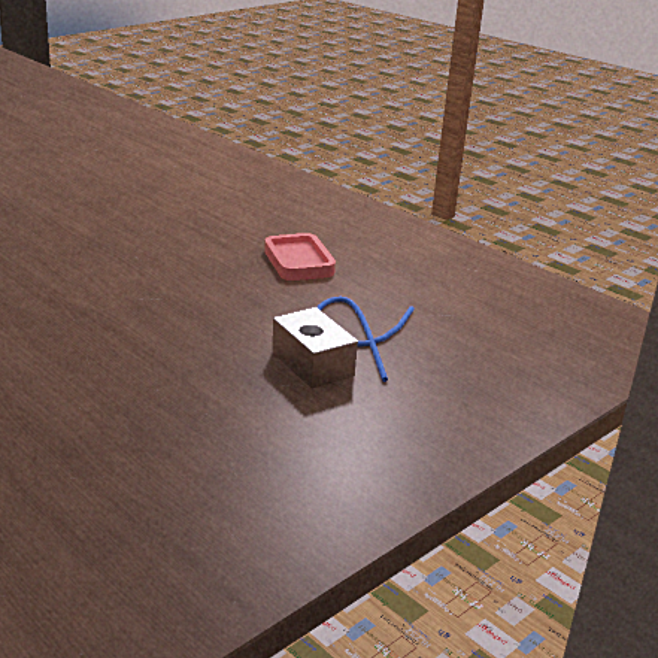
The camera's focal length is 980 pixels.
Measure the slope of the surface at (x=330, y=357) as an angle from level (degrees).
89 degrees
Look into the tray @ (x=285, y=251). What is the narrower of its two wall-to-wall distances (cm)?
5.2 centimeters
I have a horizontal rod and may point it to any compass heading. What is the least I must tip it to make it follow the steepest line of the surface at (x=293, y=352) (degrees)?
90 degrees
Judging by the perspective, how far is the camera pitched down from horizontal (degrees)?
29 degrees
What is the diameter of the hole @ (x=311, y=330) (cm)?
2.5 centimeters
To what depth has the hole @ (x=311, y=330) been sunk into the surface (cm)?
1.0 centimeters
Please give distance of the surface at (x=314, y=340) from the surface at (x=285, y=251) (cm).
27.5 centimeters
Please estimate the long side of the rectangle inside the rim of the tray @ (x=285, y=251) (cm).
8.0 centimeters
